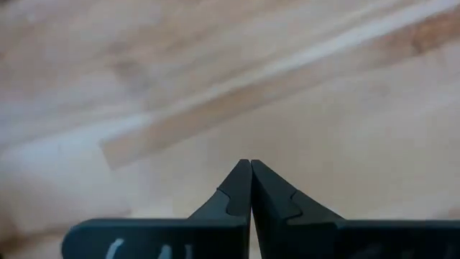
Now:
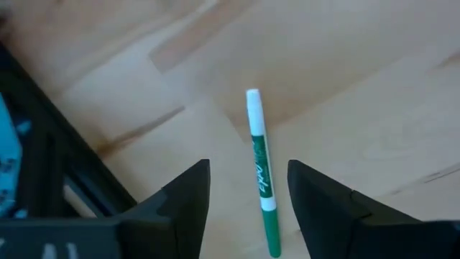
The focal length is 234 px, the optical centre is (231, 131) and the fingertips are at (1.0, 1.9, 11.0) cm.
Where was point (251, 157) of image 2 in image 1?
out of view
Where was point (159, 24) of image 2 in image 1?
[121, 111]
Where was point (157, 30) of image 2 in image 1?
[117, 118]
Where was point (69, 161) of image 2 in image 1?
out of view
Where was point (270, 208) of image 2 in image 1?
out of view
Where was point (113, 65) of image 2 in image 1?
[49, 144]
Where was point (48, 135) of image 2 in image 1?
out of view
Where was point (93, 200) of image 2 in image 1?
out of view
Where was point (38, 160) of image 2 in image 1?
out of view
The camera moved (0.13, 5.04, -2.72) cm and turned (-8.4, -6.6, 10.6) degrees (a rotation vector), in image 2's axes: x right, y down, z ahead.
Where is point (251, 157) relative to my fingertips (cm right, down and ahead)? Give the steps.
Same point in image 1: out of view, so can't triangulate
Estimated depth: about 17.6 cm
Right of the camera = (x - centre x) * depth / focal length = (251 - 231) * 17.6 / 234 = 1.5 cm
Down from the camera = (y - centre y) * depth / focal length = (157 - 131) * 17.6 / 234 = 2.0 cm
From the fingertips = (right, down, depth) - fingertips = (1.5, 2.0, 17.6) - (1.0, 1.9, 11.0) = (0.5, 0.1, 6.6) cm
Would closing now pinch that exact spot? no
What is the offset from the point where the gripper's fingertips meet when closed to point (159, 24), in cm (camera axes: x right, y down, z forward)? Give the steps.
Same point in image 1: (121, 111)
Lens distortion: small
Corrected for the turn = (121, 111) rotated by (8.4, 6.6, -10.6) degrees = (146, 95)
Parallax in y = 95 - 24 = 71 px
Pixels from centre = 95 - 131 = -36 px
Depth = (focal length * move down - pixels from centre * move ahead) / parallax = (234 * 5.04 - (-36) * (-2.72)) / 71 = (1179.36 - 97.92) / 71 = 1081.44 / 71 = 15.2 cm
Right of the camera: about -4.8 cm
Down from the camera: about -7.1 cm
From the fingertips = (right, down, depth) - fingertips = (-4.8, -7.1, 15.2) - (1.0, 1.9, 11.0) = (-5.8, -9.0, 4.2) cm
Would closing now pinch that exact spot? no
